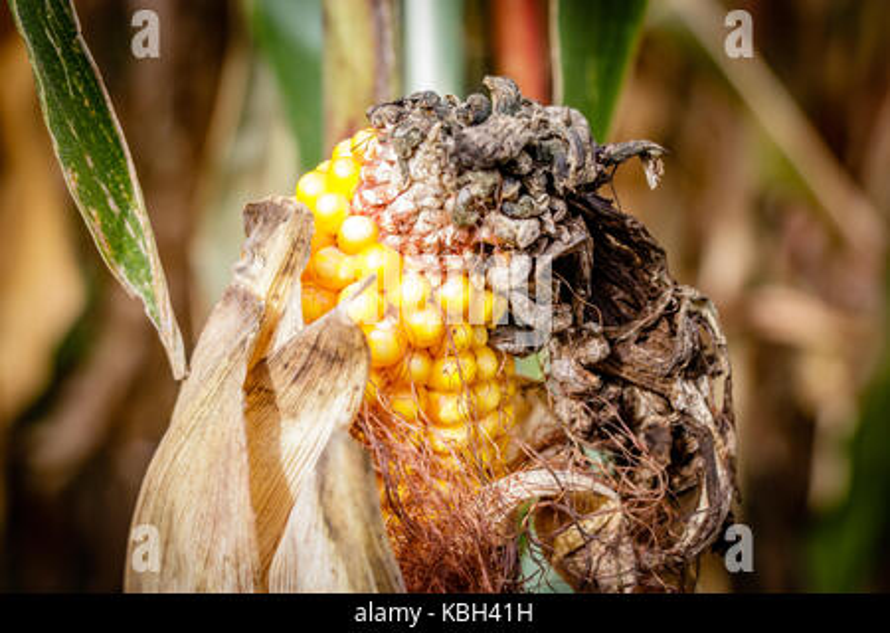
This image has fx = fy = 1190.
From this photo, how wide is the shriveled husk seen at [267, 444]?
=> Something like 1.6 inches.
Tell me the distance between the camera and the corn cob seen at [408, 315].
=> Somewhere near 9.9 inches.
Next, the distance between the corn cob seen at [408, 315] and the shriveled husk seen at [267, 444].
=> ~1.6 inches
